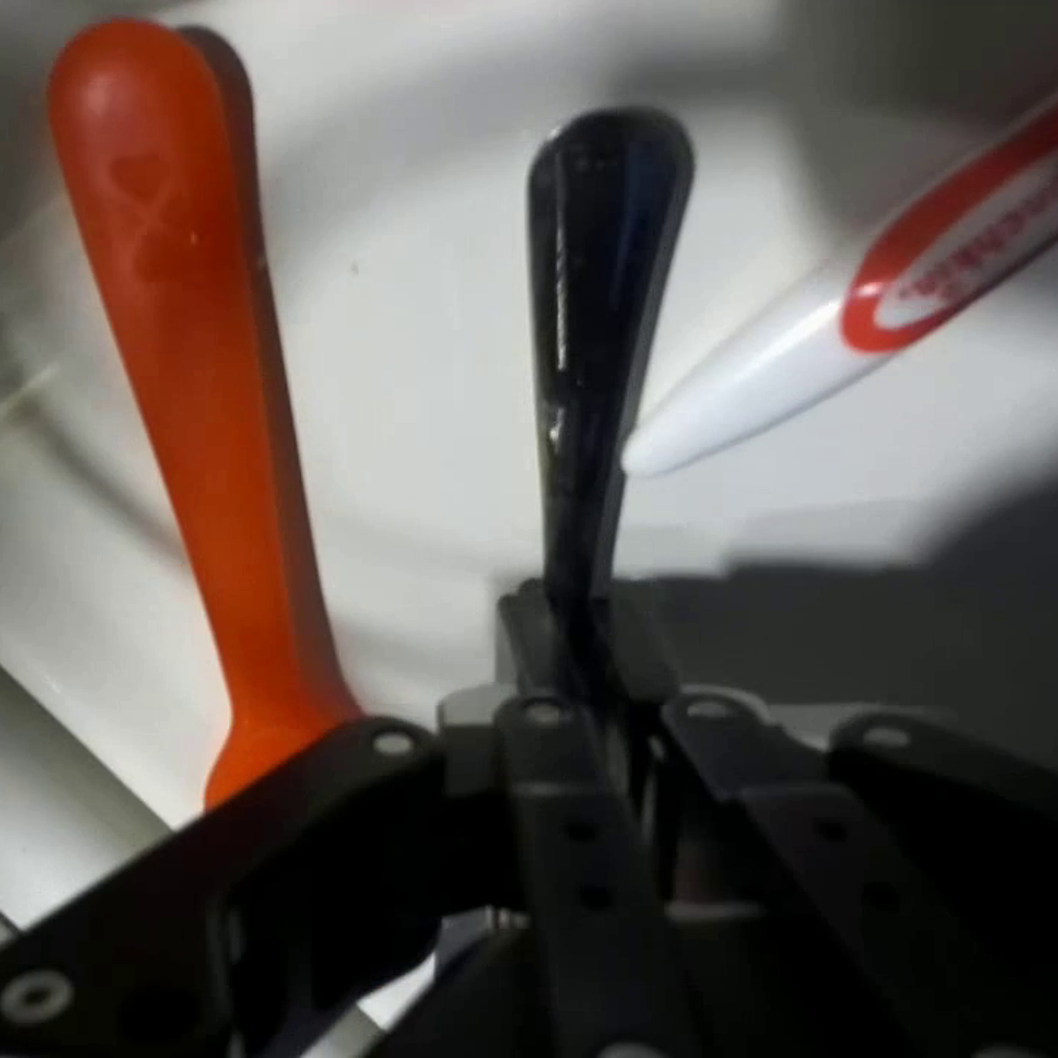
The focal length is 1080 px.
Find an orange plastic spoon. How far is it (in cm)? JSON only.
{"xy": [188, 362], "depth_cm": 15.4}
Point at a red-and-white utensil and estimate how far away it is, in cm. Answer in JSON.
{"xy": [1008, 225], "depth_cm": 13.2}
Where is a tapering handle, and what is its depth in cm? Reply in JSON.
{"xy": [609, 265], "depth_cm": 14.3}
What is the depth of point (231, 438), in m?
0.16
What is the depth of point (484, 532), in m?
0.17
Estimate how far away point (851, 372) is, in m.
0.15
